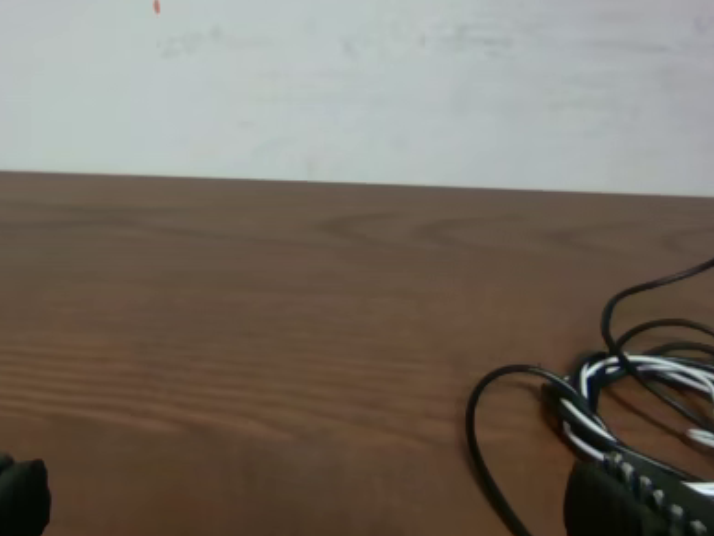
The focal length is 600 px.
i need the depth for point x=657, y=26
Use mm. Return JSON.
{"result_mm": 543}
Depth to point x=299, y=323, please. Use mm. Return JSON.
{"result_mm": 406}
How far is point x=54, y=334 from point x=403, y=229, in mm? Return JSON.
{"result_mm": 296}
How much farther away does point x=403, y=229 sit than point x=586, y=314, in mm? Return JSON.
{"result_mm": 101}
ok so point x=575, y=6 and point x=54, y=334, which one is further away from the camera in this shot
Return JSON.
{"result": "point x=575, y=6"}
